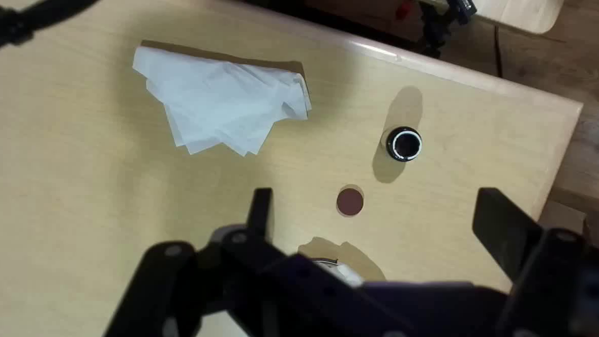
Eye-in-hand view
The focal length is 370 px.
1. Depth to pixel (503, 178), please.
A: 39.0 cm B: 54.7 cm
B
2. What's the depth of pixel (384, 104) in this frame?
A: 38.5 cm B: 55.0 cm
B
3. please estimate depth for pixel (517, 111)
A: 53.4 cm B: 89.6 cm
A
4. At what distance from the camera does pixel (190, 209) appear?
A: 29.2 cm B: 123.5 cm C: 60.1 cm
C
5. What depth does the camera see pixel (113, 128) at?
A: 39.5 cm B: 59.6 cm
B
6. In this picture, how far from the camera is pixel (551, 124)?
A: 53.2 cm B: 34.2 cm
A
7. Check whether the distance from the camera to pixel (145, 27) is below 100 cm.
A: No B: Yes
B
